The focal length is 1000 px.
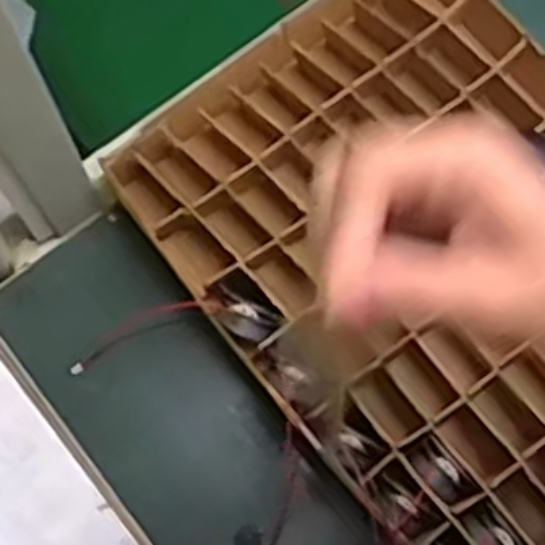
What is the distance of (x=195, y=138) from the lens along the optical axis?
718 mm

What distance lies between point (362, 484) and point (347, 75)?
0.960 ft

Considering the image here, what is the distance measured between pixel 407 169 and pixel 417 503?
1.253 feet

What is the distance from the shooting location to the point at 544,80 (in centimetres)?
74.2

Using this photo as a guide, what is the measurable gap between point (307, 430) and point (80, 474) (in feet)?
0.53

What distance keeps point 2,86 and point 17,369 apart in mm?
250

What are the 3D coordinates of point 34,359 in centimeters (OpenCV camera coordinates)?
(-17.1, 6.3, 72.1)

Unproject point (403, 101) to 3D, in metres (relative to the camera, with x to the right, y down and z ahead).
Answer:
(0.095, -0.125, 0.734)

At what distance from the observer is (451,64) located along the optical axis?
0.73 meters

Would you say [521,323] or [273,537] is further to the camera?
[273,537]

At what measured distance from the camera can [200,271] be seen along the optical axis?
69.0cm

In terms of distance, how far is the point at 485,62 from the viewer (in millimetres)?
753

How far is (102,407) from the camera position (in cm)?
70.4

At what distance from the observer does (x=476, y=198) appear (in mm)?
320

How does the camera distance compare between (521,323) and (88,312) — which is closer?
(521,323)

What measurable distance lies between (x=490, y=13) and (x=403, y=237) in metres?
0.47

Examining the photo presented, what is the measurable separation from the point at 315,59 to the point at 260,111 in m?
0.06

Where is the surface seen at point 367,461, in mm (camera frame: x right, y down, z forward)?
(62, 124, 657)

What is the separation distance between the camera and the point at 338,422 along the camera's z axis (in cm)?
66.4

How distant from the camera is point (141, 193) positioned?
2.302 ft
